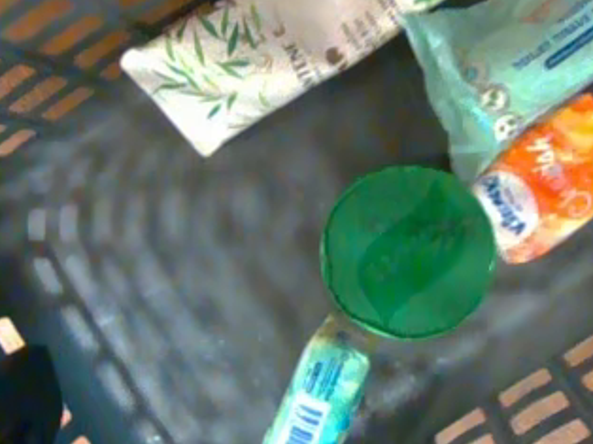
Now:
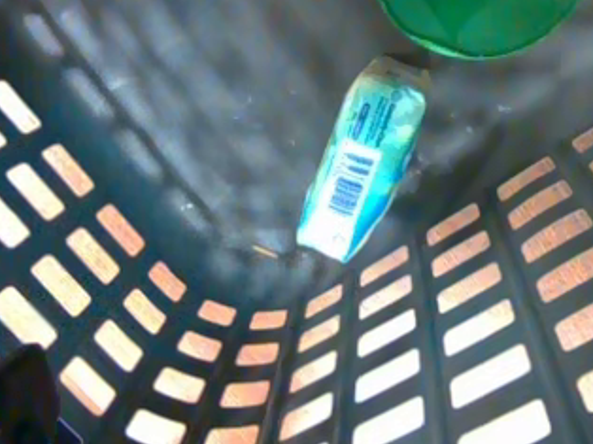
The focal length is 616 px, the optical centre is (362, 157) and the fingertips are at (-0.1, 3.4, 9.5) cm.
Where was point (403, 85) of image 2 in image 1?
[350, 348]
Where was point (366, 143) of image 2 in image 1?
[317, 397]
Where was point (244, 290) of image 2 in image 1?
out of view
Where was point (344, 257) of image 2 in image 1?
out of view
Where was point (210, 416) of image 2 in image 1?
out of view
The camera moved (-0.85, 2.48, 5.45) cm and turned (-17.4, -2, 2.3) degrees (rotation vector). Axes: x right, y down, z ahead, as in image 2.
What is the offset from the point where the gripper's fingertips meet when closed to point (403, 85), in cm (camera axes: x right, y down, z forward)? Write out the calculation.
In image 1: (350, 348)
Lens distortion: small
Corrected for the turn = (350, 348) rotated by (17.4, 2, -2.3) degrees = (375, 155)
Shift in y = 155 − 85 = 70 px
Pixels from centre = 155 − 157 = -2 px
Depth = (focal length × move down − pixels from centre × move ahead) / shift = (616 × 2.48 − (-2) × 5.45) / 70 = (1527.68 − (-10.9)) / 70 = 1538.58 / 70 = 22.0 cm
Right of the camera = (x − centre x) × depth / focal length = (403 − 362) × 22.0 / 616 = 1.5 cm
Down from the camera = (y − centre y) × depth / focal length = (85 − 157) × 22.0 / 616 = -2.6 cm
From the fingertips = (right, down, depth) − fingertips = (1.5, -2.6, 22.0) − (-0.1, 3.4, 9.5) = (1.6, -6.0, 12.5) cm
If I closed now, would that point be between the fingertips? no
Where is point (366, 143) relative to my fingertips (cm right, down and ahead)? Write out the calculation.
In image 1: (317, 397)
Lens distortion: small
Corrected for the turn = (317, 397) rotated by (17.4, 2, -2.3) degrees = (346, 200)
Shift in y = 200 − 143 = 57 px
Pixels from centre = 200 − 157 = 43 px
Depth = (focal length × move down − pixels from centre × move ahead) / shift = (616 × 2.48 − 43 × 5.45) / 57 = (1527.68 − 234.35) / 57 = 1293.33 / 57 = 22.7 cm
Right of the camera = (x − centre x) × depth / focal length = (366 − 362) × 22.7 / 616 = 0.1 cm
Down from the camera = (y − centre y) × depth / focal length = (143 − 157) × 22.7 / 616 = -0.5 cm
From the fingertips = (right, down, depth) − fingertips = (0.1, -0.5, 22.7) − (-0.1, 3.4, 9.5) = (0.2, -3.9, 13.2) cm
If I closed now, would that point be between the fingertips? no
